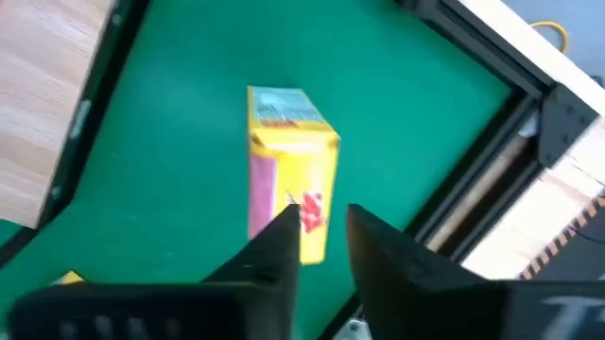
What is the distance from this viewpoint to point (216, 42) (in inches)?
8.86

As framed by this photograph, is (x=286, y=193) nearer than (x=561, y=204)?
Yes

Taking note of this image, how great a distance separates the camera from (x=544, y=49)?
250 mm

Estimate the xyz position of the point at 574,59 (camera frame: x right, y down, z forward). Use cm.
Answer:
(23.7, -9.4, 26.4)

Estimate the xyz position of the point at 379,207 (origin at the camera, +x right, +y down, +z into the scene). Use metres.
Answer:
(0.078, 0.038, 0.304)

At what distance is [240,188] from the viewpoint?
279 millimetres

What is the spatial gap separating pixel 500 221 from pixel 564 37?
178 millimetres

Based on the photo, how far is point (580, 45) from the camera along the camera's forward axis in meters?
0.259

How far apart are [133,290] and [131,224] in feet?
0.932

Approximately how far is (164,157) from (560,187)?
384 mm

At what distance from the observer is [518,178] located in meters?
0.294

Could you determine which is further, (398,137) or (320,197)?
(398,137)

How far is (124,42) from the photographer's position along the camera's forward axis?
20.8 centimetres

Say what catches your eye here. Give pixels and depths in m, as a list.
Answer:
- yellow carton (288, 165): 0.135 m

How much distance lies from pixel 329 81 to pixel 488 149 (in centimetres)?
15.9

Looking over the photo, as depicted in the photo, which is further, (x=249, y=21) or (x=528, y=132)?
(x=528, y=132)

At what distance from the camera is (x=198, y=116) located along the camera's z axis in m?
0.247

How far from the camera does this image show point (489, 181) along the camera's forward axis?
0.982 feet
